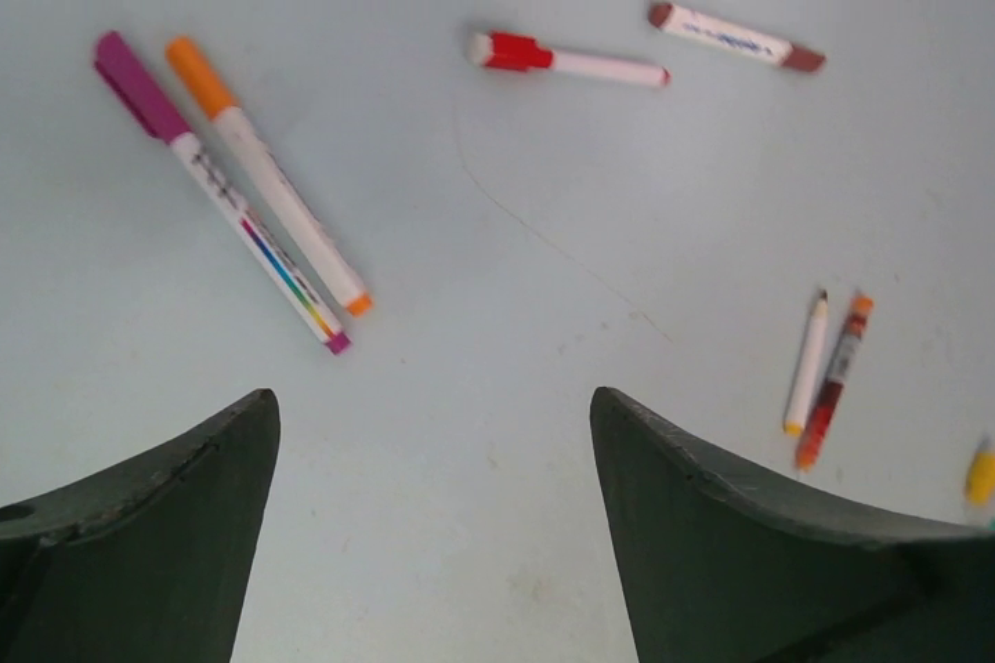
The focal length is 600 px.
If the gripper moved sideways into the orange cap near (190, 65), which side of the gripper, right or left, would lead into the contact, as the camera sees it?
left
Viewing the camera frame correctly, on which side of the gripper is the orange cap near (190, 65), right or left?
left
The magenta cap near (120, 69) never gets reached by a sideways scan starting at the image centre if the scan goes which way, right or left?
right
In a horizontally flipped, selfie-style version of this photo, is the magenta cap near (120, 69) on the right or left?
right
